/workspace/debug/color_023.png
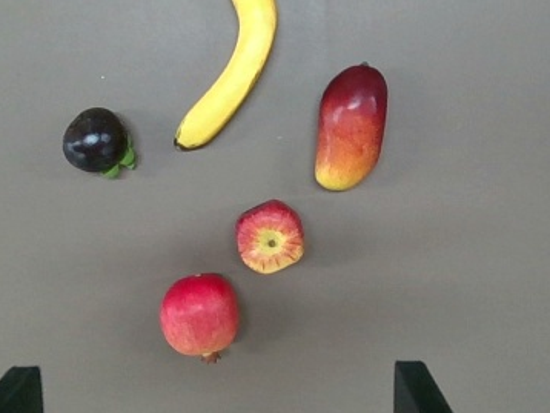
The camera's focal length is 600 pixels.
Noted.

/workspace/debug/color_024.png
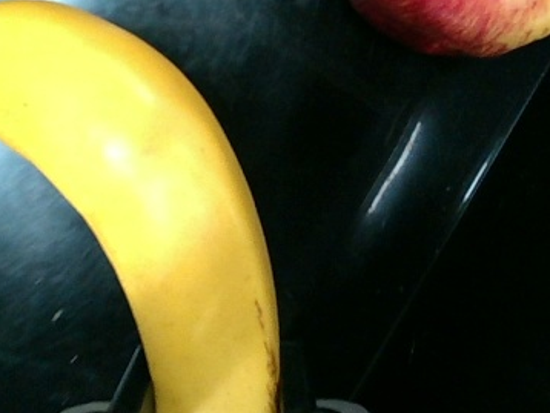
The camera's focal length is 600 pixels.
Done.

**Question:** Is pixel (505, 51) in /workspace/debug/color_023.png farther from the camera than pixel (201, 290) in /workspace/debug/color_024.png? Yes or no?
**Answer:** yes

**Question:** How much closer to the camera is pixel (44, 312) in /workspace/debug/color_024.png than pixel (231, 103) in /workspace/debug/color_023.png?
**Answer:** 13.6 inches

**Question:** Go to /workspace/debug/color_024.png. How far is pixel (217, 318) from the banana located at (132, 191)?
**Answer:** ~1.2 inches

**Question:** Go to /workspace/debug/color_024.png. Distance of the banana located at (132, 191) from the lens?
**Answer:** ~4.7 inches

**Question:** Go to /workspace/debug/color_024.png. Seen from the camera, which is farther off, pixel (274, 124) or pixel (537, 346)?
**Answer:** pixel (274, 124)

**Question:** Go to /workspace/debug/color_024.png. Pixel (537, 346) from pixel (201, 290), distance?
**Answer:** ~4.3 inches

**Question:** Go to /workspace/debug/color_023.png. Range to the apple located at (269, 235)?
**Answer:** ~22.0 inches

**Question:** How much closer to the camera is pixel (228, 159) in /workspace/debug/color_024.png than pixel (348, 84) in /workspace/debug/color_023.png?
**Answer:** 16.4 inches

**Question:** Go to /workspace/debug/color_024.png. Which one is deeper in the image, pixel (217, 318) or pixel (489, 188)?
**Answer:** pixel (489, 188)

